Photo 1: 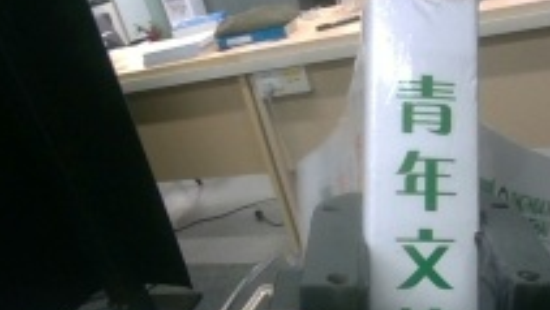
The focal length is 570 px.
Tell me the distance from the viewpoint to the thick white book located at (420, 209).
Around 0.09 m.
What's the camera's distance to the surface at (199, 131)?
1.91 m, roughly.
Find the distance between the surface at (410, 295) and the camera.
Its depth is about 0.08 m.
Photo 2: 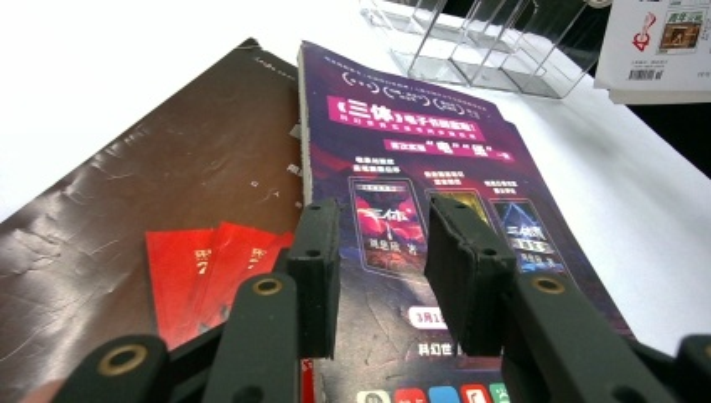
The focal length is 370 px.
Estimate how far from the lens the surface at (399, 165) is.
The depth is 0.22 m.
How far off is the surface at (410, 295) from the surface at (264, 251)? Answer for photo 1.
approx 2.00 m
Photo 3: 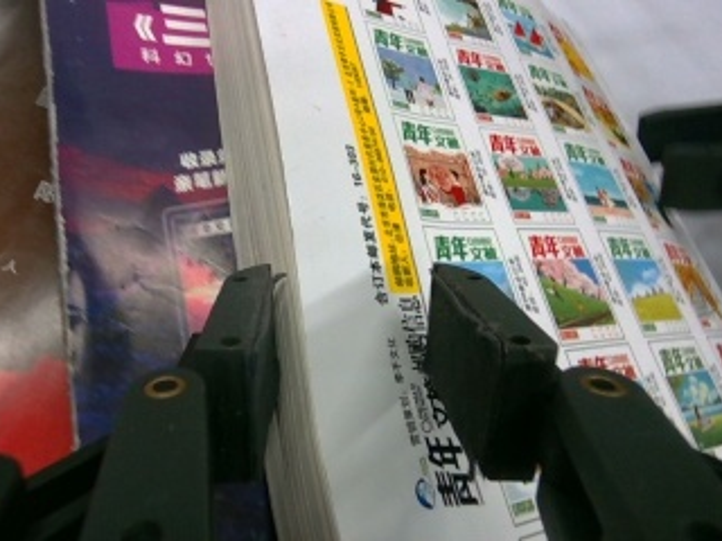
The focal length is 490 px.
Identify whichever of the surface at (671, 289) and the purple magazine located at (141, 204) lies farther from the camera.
I'd go with the surface at (671, 289).
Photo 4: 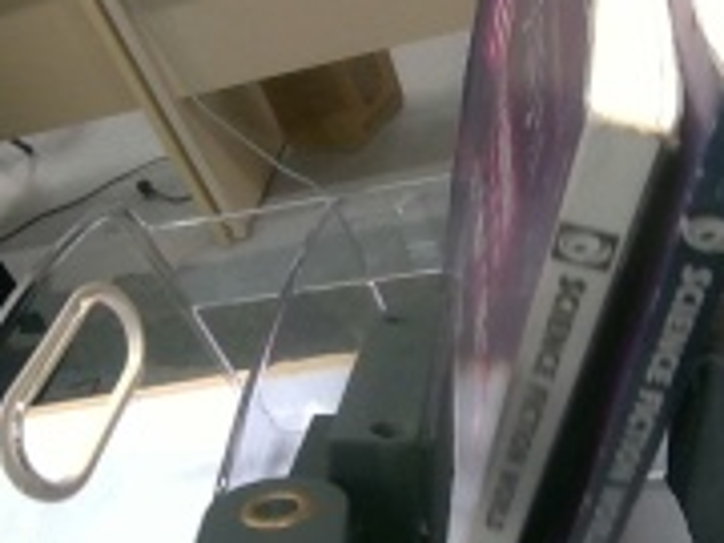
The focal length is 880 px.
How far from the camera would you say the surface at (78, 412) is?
The camera is 0.49 m from the surface at (78, 412).
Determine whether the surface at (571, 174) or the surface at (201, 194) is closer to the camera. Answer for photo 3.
the surface at (201, 194)
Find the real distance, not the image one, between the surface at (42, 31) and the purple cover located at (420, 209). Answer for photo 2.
I'd say 0.23 m.
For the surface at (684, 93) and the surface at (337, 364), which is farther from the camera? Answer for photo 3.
The surface at (684, 93).
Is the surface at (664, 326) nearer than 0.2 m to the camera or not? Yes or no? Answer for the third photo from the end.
no
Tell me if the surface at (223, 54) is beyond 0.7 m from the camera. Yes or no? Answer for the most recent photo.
yes
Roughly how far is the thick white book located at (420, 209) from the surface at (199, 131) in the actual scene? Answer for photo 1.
approx 1.84 m
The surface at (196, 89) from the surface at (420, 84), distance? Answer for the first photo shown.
About 1.78 m.
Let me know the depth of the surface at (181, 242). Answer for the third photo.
The surface at (181, 242) sits about 0.11 m away.
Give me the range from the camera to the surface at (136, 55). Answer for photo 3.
Roughly 0.13 m.
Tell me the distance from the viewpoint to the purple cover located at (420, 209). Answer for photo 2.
Roughly 0.20 m.
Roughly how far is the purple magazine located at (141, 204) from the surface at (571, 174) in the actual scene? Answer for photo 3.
About 0.14 m, straight-line.
